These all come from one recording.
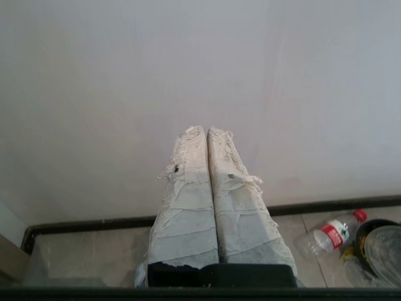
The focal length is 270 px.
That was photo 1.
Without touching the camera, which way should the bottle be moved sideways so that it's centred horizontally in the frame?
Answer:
left
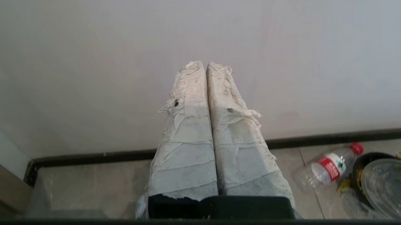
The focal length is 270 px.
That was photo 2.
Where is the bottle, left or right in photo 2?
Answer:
right
